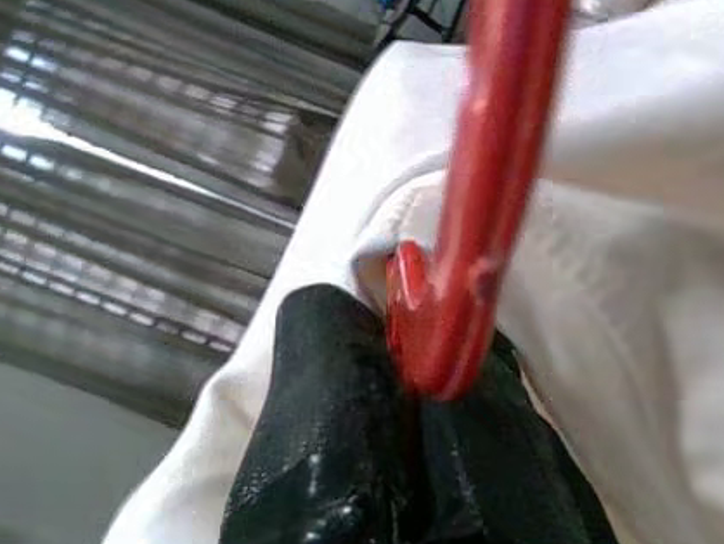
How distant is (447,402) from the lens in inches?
2.63

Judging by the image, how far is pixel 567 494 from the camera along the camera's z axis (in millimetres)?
64

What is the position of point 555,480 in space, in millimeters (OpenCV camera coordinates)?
(17, 19, 64)

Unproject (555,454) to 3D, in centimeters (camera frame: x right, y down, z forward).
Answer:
(1.8, 1.8, 6.8)

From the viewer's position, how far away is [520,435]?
6.6cm

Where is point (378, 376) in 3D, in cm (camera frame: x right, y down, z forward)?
(0.2, 1.0, 6.9)

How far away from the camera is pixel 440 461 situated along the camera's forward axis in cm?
6.3

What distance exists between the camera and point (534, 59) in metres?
0.066

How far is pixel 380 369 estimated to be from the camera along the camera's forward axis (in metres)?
0.070

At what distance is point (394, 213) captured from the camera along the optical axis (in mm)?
102

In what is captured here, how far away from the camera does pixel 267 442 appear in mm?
65

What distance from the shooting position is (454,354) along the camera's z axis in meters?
0.067
